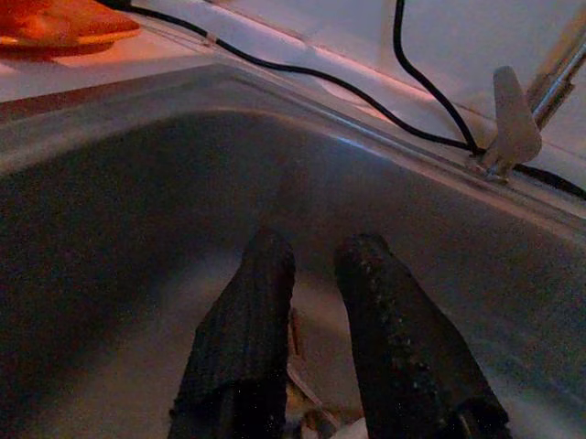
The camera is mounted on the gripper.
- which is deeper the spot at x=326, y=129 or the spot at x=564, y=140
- the spot at x=564, y=140
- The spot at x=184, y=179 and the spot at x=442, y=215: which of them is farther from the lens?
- the spot at x=442, y=215
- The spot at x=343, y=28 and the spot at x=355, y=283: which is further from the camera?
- the spot at x=343, y=28
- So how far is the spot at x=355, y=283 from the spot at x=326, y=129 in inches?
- 9.2 inches
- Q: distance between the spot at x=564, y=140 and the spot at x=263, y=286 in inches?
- 15.9 inches
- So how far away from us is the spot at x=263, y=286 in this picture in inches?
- 2.9 inches
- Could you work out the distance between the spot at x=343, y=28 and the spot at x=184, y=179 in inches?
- 8.9 inches
